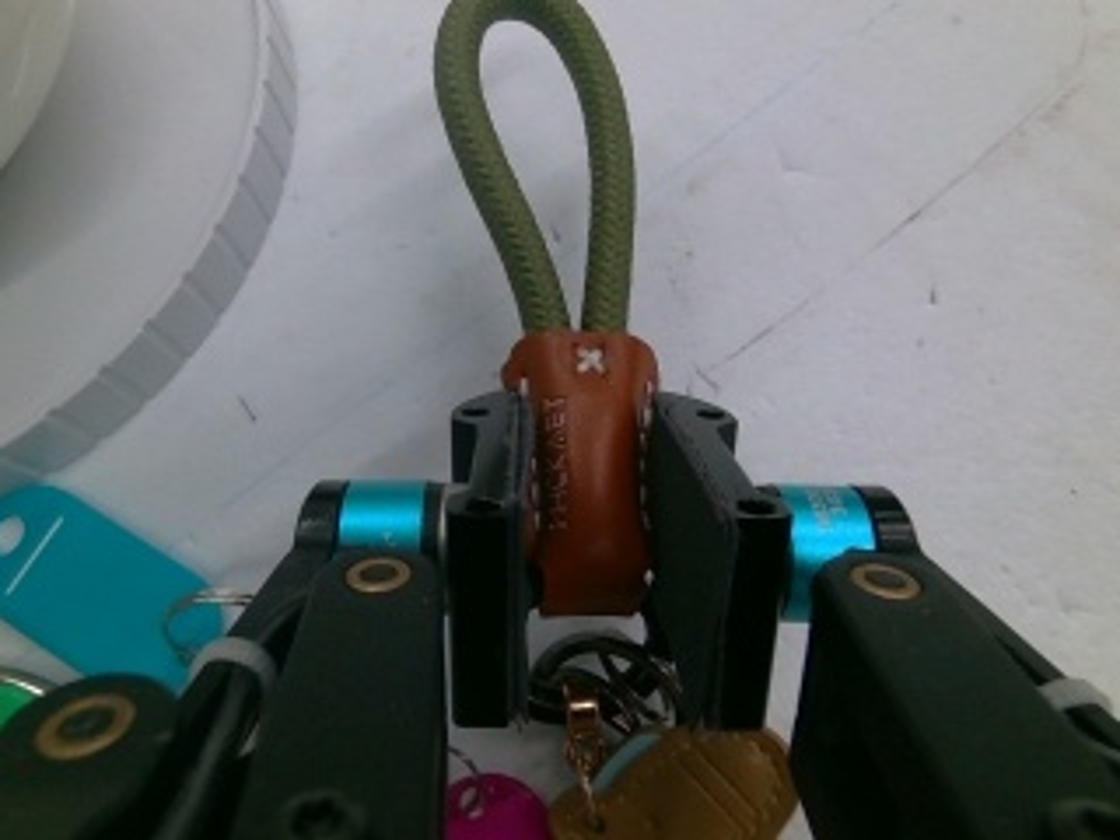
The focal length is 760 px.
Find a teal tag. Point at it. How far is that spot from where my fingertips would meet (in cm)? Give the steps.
Where the fingertips would meet: at (579, 470), depth ≈ 11.4 cm
Teal tag: at (71, 568), depth ≈ 12.4 cm
Ahead = object depth − fingertip depth = 12.4 − 11.4 = 1.0 cm
Right of the fingertips ≈ -8.2 cm
Down from the fingertips ≈ 1.7 cm
Distance = √(ahead² + right² + down²) = √(1.0² + (-8.2)² + 1.7²) = 8.4 cm
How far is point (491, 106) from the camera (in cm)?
15.3
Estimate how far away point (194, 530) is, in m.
0.129
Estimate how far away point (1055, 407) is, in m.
0.135
